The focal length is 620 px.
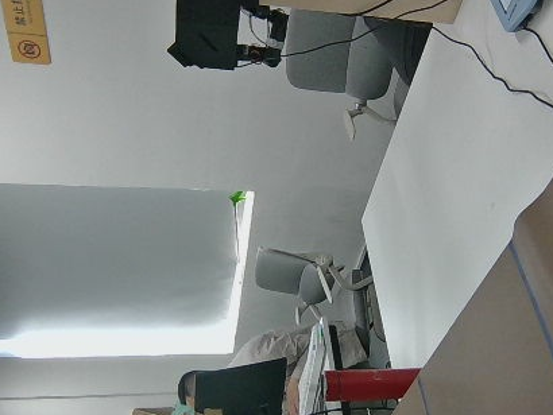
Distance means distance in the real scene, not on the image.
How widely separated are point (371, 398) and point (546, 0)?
84.3 cm

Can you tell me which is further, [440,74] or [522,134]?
[440,74]

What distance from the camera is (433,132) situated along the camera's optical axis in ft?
4.37

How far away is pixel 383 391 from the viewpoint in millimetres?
1297

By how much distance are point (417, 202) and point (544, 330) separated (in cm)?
70.6

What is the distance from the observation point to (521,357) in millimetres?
767

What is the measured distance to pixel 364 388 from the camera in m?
1.29

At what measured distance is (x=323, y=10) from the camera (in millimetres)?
1217

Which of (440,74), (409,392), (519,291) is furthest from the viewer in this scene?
(440,74)

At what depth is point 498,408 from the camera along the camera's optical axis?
820 mm

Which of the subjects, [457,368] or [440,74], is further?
[440,74]

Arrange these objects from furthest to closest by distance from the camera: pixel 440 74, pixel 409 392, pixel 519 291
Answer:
1. pixel 440 74
2. pixel 409 392
3. pixel 519 291

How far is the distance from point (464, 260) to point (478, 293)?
281 millimetres

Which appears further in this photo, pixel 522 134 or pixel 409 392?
pixel 409 392

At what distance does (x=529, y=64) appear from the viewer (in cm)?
96.3

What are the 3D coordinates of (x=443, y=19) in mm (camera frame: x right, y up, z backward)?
(334, 377, -1243)

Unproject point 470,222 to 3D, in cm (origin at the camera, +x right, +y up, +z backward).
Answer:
(36.2, -2.9, -114.3)

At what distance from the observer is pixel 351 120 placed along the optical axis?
8.318 ft

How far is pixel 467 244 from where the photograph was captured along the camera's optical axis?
3.778 feet

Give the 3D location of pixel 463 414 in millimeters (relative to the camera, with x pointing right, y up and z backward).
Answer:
(285, -317, -925)

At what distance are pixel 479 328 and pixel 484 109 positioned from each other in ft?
1.40

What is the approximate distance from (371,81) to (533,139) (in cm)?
150.3

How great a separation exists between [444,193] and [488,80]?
264 mm
